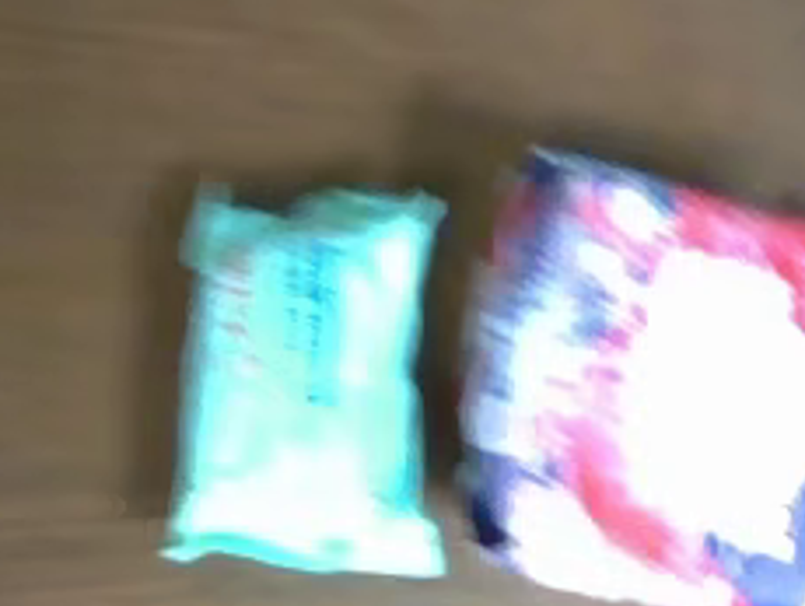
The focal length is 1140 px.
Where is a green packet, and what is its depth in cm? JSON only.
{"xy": [299, 415], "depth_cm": 34.7}
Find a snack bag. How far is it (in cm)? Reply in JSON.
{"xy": [680, 338], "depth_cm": 35.2}
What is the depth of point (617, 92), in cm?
42.9
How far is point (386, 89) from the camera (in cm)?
41.0
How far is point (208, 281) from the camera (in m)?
0.36
